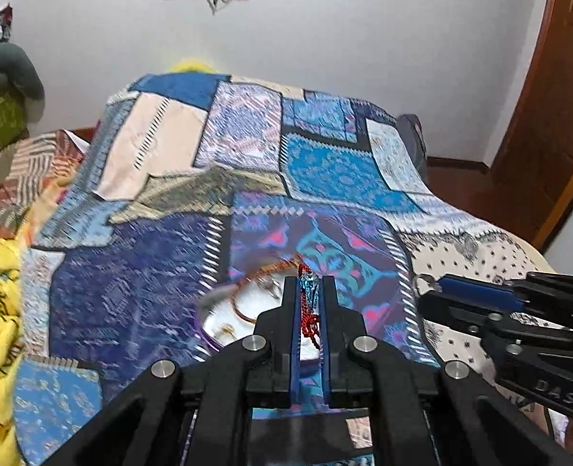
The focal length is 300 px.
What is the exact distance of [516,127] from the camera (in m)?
1.545

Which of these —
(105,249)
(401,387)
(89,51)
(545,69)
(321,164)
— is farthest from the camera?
(545,69)

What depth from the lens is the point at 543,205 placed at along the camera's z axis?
53.67 inches

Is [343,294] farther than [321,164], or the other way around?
[321,164]

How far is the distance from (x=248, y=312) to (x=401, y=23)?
1.608 meters

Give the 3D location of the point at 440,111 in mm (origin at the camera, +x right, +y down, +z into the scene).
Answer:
(970, -765, 1580)

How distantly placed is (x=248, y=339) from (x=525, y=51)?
7.971ft

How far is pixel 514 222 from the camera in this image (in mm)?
1629

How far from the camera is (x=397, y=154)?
2.309ft

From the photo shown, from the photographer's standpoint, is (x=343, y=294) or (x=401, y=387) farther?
(x=343, y=294)

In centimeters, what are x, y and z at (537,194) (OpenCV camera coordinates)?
(164.1, -22.0, 141.4)

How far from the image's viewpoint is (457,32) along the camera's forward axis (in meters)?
1.207

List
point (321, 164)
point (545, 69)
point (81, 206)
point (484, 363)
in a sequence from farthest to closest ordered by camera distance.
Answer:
point (545, 69), point (321, 164), point (81, 206), point (484, 363)

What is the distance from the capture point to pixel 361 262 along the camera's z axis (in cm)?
30.6

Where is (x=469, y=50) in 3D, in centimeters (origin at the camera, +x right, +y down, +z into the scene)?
(110.5, -110.2, 129.0)

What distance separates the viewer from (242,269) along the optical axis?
0.278 m

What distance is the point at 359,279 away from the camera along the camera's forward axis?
0.954ft

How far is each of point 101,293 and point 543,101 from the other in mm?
2300

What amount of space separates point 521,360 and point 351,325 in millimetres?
75

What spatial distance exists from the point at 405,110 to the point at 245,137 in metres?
1.344

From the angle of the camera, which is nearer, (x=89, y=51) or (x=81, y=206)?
(x=81, y=206)

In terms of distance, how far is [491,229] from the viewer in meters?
0.393

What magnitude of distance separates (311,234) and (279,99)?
0.505 meters
